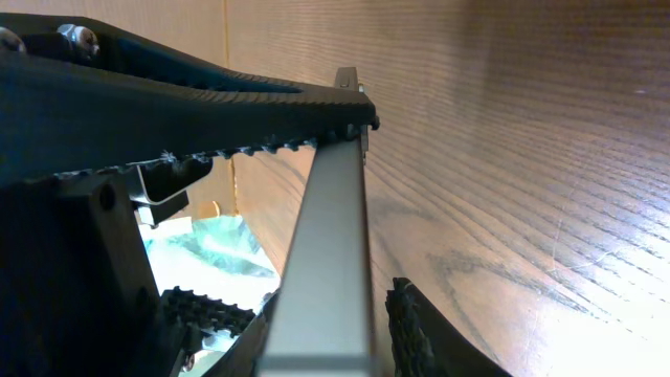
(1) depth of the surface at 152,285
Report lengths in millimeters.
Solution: 126 mm
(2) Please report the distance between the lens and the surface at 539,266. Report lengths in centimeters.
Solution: 17.4 cm
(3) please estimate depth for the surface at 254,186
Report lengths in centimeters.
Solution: 63.0 cm
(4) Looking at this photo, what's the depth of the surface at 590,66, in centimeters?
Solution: 14.1 cm
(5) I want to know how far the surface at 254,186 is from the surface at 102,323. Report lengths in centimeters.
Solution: 53.5 cm
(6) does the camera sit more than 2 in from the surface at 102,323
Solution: yep
